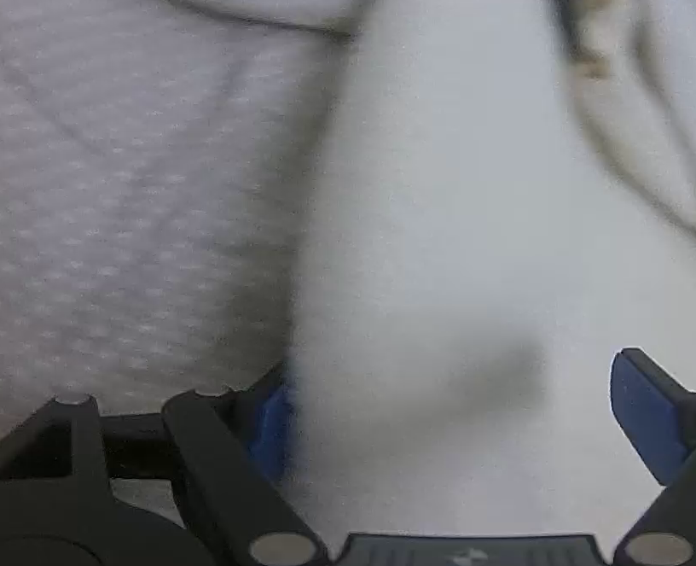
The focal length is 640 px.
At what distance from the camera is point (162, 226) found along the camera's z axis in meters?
0.161

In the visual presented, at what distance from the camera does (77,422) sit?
90 mm

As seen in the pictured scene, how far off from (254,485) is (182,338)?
0.090 metres

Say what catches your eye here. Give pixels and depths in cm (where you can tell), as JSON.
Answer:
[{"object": "white sweater", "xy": [473, 153]}, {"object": "grey bedspread", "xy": [46, 16], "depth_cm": 14.2}]

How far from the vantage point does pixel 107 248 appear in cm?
15.2

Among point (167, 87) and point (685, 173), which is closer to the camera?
point (167, 87)

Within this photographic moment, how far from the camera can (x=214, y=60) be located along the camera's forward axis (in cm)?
17.5

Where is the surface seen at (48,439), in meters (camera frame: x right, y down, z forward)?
(-0.047, 0.025, 0.089)

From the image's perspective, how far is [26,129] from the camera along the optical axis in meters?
0.139

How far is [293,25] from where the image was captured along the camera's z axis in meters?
0.190

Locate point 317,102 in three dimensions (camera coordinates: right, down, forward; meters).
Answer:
(-0.010, -0.055, 0.191)

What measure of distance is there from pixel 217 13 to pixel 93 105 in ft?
0.166

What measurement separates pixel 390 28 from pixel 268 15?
0.039m

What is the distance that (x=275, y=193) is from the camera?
18.0 cm

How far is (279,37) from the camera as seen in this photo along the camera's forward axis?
7.39 inches

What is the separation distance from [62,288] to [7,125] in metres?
0.041

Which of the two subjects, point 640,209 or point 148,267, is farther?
point 640,209

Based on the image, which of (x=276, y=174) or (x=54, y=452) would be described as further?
(x=276, y=174)
